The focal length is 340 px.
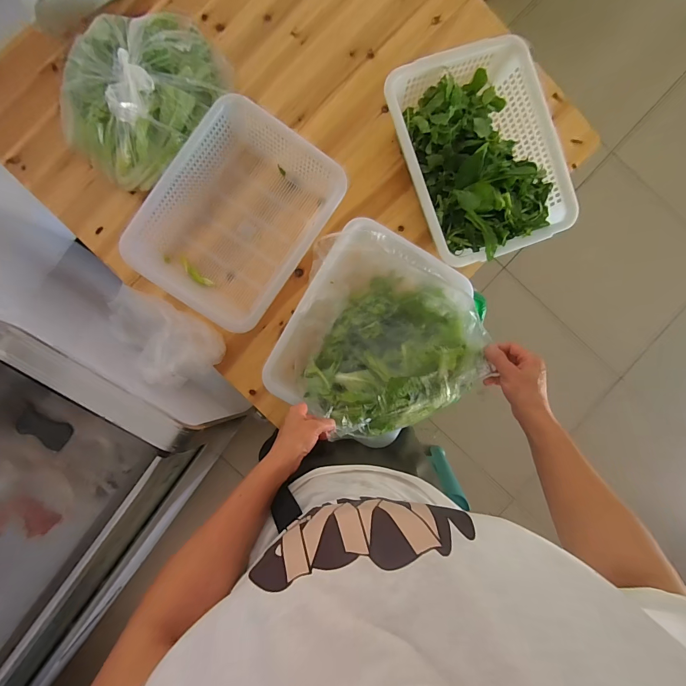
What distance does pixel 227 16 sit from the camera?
0.626 m

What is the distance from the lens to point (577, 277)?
4.734 feet

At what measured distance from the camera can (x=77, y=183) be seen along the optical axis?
60.6cm

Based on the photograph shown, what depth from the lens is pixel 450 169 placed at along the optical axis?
64.6cm

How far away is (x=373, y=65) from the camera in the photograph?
649mm

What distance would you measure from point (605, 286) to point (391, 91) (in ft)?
4.174

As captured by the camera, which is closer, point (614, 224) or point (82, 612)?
point (82, 612)

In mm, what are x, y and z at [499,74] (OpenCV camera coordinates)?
(274, -473, 605)

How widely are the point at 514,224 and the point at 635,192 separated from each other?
100.7cm

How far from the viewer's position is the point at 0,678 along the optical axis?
50.3 centimetres

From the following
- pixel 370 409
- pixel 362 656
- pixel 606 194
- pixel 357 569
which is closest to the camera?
pixel 362 656

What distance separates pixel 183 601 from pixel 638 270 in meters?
1.633

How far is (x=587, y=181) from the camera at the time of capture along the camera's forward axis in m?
1.281

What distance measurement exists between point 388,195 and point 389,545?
603mm

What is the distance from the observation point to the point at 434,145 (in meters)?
0.591

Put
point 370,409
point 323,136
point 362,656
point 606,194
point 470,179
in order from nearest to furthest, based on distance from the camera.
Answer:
1. point 362,656
2. point 370,409
3. point 470,179
4. point 323,136
5. point 606,194

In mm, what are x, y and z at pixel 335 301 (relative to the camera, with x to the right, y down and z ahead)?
(-12, -69, 564)

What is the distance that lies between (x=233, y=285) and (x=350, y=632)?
0.563 meters

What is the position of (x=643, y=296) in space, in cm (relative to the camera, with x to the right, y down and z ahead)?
(109.8, -16.9, 125.6)

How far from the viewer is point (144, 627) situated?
27.3 cm

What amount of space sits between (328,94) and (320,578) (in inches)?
29.72

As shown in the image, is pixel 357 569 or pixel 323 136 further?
pixel 323 136
